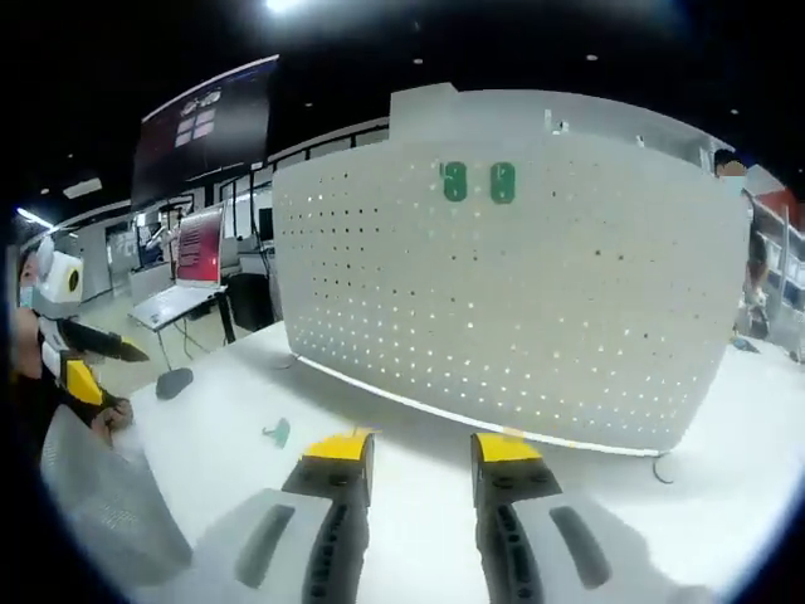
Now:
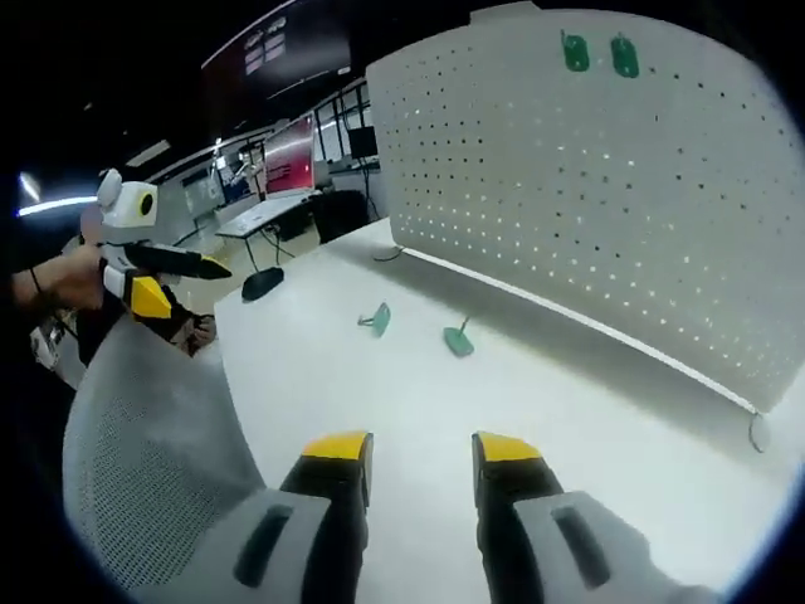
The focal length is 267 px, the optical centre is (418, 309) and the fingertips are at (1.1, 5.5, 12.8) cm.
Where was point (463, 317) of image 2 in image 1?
[352, 426]
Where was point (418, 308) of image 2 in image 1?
[313, 419]
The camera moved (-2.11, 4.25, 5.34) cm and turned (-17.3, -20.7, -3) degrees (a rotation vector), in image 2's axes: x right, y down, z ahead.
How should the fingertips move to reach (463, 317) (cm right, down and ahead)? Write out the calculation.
Match in image 1: (352, 426)
Lens distortion: too large to triangulate
Depth by eye ~ 33.1 cm
Right of the camera = (x - centre x) * depth / focal length = (463 - 418) * 33.1 / 267 = 5.6 cm
Down from the camera = (y - centre y) * depth / focal length = (317 - 309) * 33.1 / 267 = 1.0 cm
Offset = (right, down, depth) - fingertips = (5.6, 1.0, 33.1) - (1.1, 5.5, 12.8) = (4.5, -4.5, 20.3) cm
Is that point where the fingertips would close? no
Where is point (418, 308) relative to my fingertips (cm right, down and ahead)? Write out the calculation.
Match in image 1: (313, 419)
Lens distortion: too large to triangulate
Depth by eye ~ 35.8 cm
Right of the camera = (x - centre x) * depth / focal length = (418 - 418) * 35.8 / 267 = 0.0 cm
Down from the camera = (y - centre y) * depth / focal length = (308 - 309) * 35.8 / 267 = -0.1 cm
Offset = (right, down, depth) - fingertips = (0.0, -0.1, 35.8) - (1.1, 5.5, 12.8) = (-1.1, -5.6, 23.0) cm
Is that point where the fingertips would close? no
